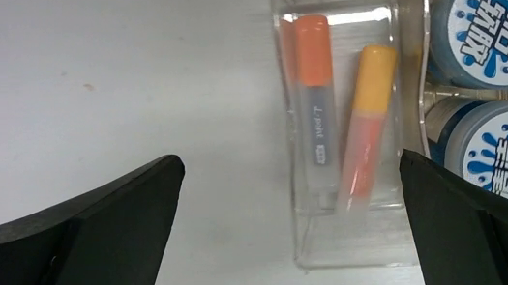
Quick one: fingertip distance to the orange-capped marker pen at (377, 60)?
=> 0.126 m.
